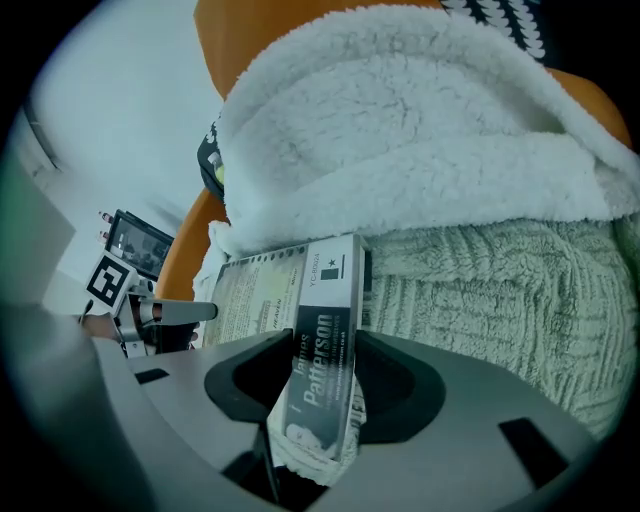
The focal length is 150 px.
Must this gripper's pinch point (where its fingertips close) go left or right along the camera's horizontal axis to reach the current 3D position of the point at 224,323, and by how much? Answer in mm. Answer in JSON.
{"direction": "left", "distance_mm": 106}

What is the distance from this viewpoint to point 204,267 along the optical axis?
0.400 metres

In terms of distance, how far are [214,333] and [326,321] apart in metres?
0.154

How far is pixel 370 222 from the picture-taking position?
4.48 inches

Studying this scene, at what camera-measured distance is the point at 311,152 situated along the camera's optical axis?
0.112 metres

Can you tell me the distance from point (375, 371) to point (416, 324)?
5.9 cm

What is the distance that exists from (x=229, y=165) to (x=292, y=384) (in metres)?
0.258

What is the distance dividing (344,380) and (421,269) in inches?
4.05

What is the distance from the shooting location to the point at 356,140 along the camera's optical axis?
93 mm

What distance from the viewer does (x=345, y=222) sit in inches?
4.75

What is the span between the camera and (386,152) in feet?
0.295

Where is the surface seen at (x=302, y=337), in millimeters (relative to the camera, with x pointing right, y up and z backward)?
(-14, -59, -103)

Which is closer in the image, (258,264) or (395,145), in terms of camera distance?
(395,145)

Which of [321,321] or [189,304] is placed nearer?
[321,321]

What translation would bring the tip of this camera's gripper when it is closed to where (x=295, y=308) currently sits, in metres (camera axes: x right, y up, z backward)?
(-0.014, 0.013, -0.009)

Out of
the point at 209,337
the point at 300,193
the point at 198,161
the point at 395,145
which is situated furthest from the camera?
the point at 198,161

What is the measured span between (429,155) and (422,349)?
0.118 metres

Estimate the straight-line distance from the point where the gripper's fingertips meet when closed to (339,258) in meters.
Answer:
0.056

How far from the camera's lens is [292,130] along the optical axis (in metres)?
0.104

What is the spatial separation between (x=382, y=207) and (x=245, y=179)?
0.170 meters

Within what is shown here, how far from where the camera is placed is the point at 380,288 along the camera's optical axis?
5.06 inches

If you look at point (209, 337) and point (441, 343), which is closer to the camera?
point (441, 343)

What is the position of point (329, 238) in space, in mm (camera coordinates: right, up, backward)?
(6, 16, -126)

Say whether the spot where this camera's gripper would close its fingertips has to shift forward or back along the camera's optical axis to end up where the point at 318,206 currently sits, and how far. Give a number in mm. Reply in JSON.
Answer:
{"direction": "forward", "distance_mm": 21}

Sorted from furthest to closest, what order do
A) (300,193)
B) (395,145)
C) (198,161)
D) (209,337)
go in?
(198,161) → (209,337) → (300,193) → (395,145)

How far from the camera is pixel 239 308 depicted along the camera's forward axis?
5.72 inches

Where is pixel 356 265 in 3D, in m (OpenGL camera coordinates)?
(0.025, -0.006, -0.108)
